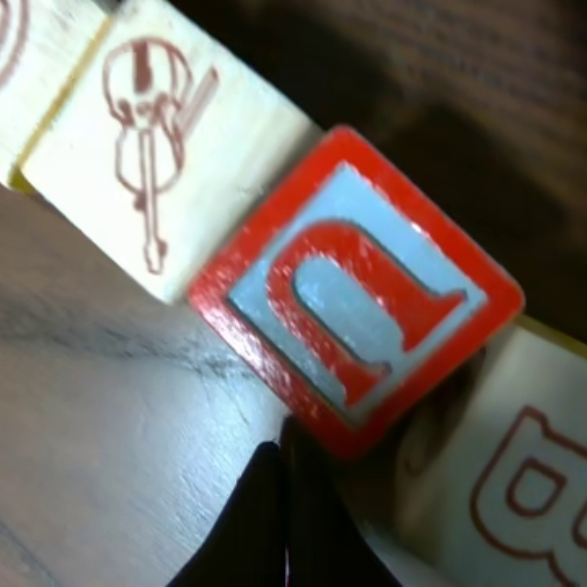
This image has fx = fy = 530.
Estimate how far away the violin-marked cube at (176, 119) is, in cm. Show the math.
True size ≈ 3.0 cm
Endpoints: (82, 230), (232, 54)
Size in the image = √((232 - 82)² + (230 - 54)²) = 231 px
Depth = focal length · true size / size in the image = 530 · 3.0 / 231 = 6.9 cm
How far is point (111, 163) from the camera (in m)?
0.069
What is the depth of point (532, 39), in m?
0.081
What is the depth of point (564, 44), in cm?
8.0
